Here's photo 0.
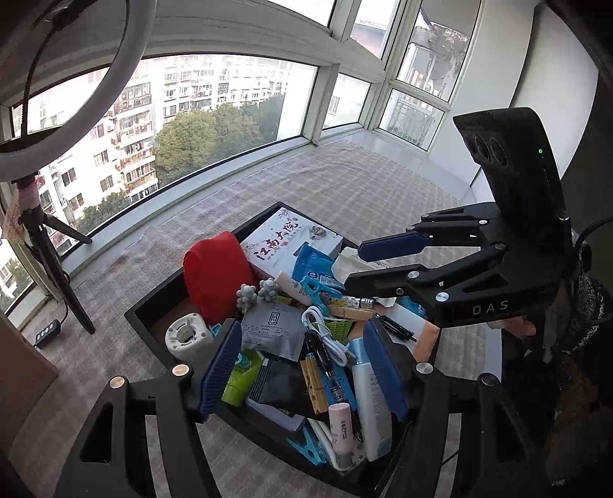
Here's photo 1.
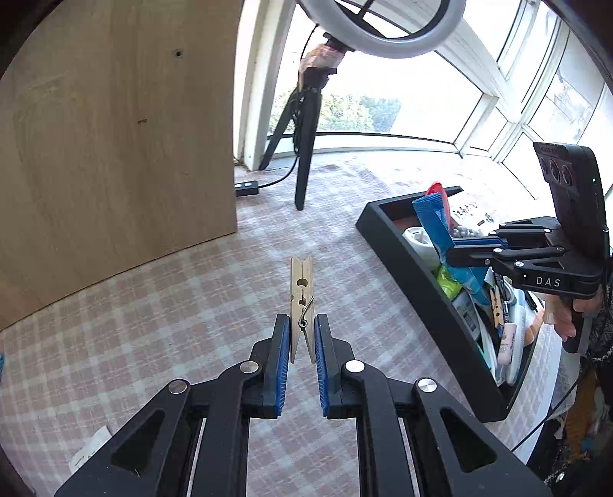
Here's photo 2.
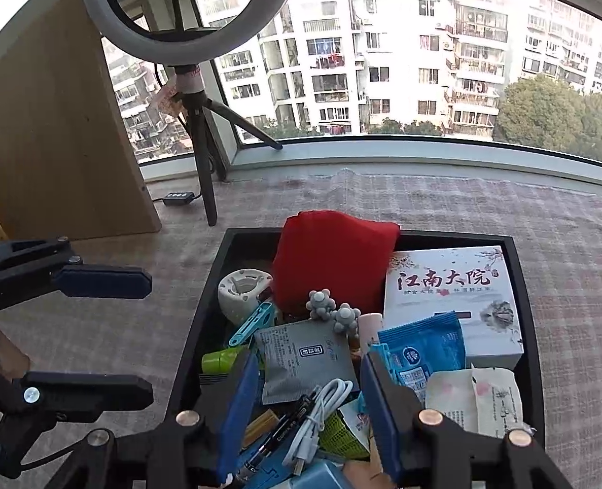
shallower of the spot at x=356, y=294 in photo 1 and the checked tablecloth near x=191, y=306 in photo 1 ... the checked tablecloth near x=191, y=306 in photo 1
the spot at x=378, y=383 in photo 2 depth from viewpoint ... 9.2 centimetres
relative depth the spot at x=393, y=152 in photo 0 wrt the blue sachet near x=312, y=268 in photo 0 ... 70.8 centimetres
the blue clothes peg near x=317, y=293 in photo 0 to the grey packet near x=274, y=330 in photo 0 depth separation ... 4.3 centimetres
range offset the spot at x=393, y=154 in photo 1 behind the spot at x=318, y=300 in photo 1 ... 26.6 centimetres
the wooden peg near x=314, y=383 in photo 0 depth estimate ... 20.6 centimetres
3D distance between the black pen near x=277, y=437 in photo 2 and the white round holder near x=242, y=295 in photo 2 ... 13.2 centimetres
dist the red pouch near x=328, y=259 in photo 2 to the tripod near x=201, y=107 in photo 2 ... 25.7 centimetres
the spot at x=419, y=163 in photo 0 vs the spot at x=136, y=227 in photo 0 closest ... the spot at x=136, y=227 in photo 0
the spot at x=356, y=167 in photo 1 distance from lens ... 41.0 centimetres
